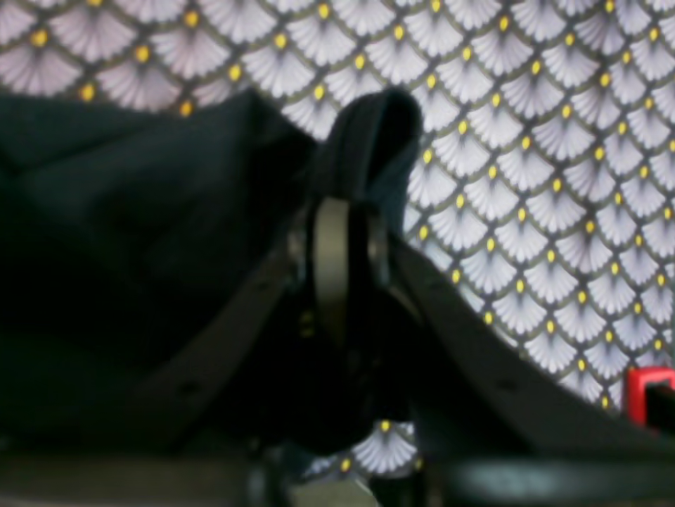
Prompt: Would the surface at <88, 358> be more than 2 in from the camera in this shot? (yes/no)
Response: yes

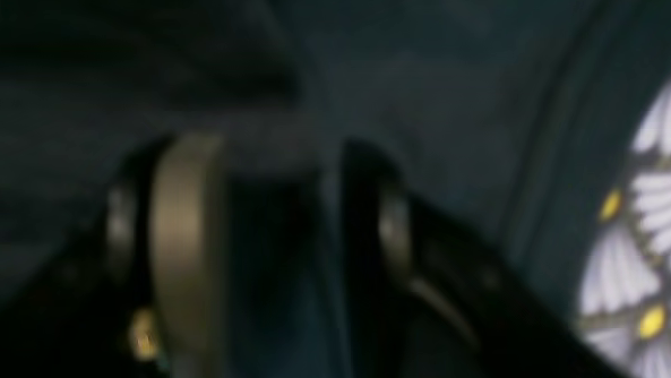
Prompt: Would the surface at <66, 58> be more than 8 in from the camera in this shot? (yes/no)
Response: no

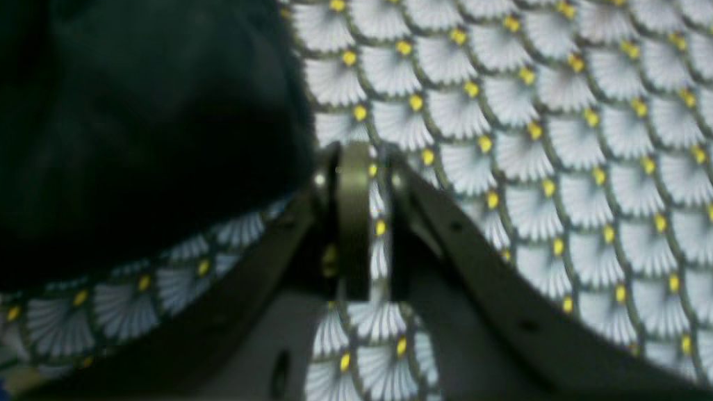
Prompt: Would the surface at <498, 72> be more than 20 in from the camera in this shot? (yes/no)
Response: no

